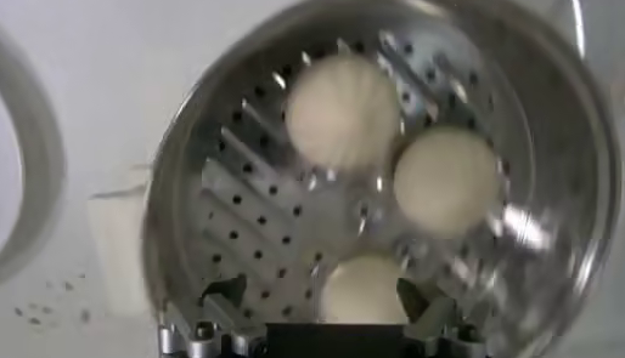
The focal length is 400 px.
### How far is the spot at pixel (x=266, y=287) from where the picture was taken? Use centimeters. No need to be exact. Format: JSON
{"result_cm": 32}

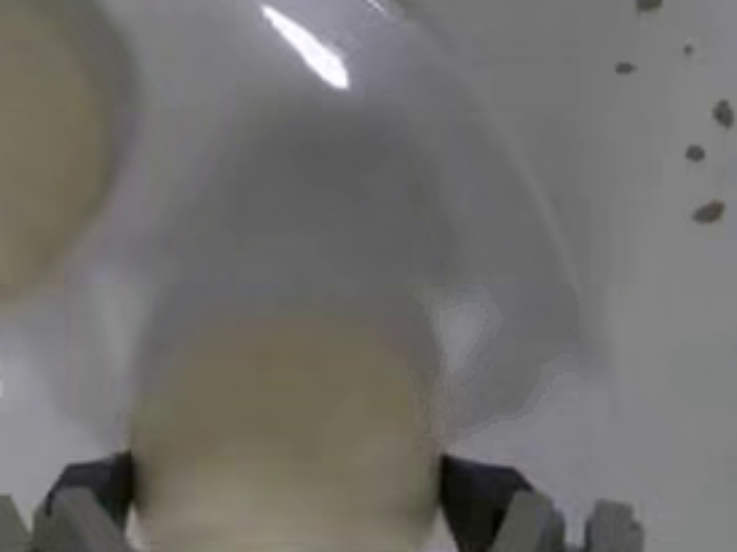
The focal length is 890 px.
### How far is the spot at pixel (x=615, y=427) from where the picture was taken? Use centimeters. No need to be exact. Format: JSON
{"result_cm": 26}

